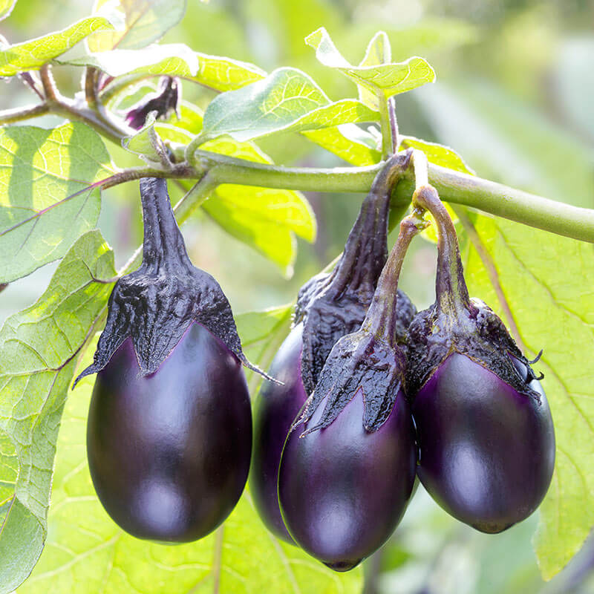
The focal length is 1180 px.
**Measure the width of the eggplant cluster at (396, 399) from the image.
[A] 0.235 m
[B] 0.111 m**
[B] 0.111 m

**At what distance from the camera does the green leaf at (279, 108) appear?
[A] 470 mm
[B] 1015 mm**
[A] 470 mm

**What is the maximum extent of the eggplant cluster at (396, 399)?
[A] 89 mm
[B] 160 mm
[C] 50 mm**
[B] 160 mm

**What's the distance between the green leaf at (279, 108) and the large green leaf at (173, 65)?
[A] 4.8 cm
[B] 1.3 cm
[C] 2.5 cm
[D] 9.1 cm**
[A] 4.8 cm

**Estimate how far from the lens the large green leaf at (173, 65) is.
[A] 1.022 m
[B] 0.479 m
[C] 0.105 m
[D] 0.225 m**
[B] 0.479 m

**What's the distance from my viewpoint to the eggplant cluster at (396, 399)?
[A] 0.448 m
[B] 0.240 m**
[A] 0.448 m

